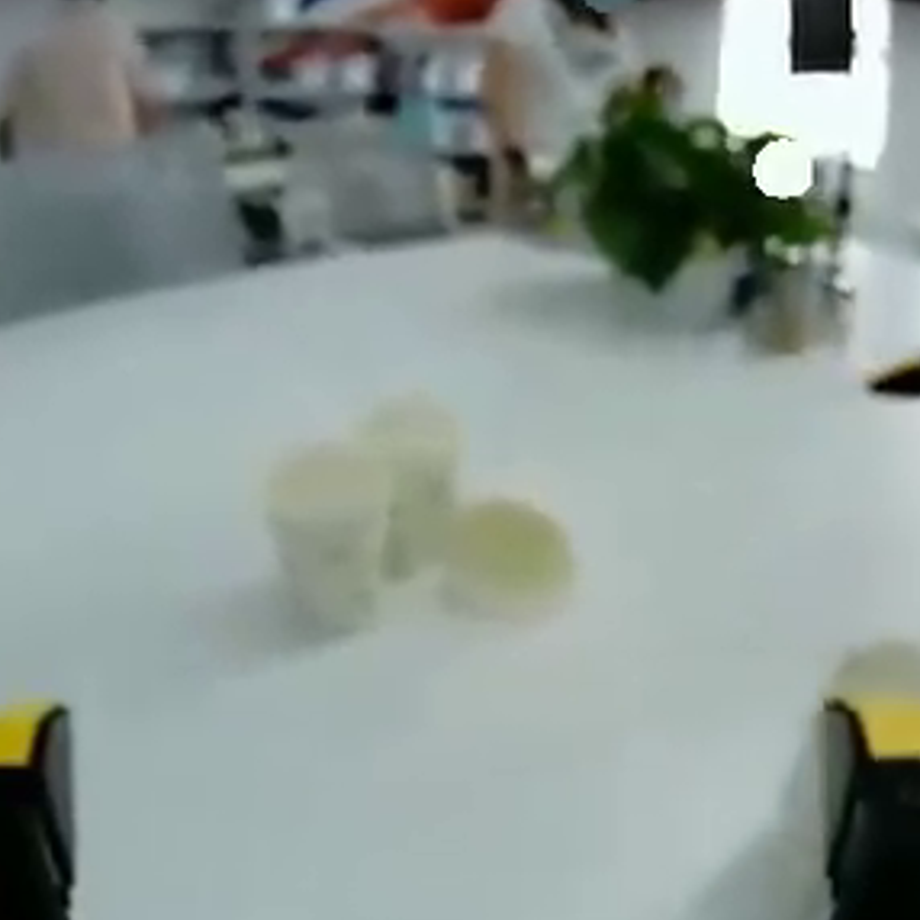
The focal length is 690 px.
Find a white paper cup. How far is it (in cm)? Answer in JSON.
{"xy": [329, 496], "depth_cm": 34.5}
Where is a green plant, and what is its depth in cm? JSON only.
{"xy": [664, 191], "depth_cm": 74.0}
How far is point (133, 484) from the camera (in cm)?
50.3
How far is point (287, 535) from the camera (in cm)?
33.6
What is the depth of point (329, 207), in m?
2.65
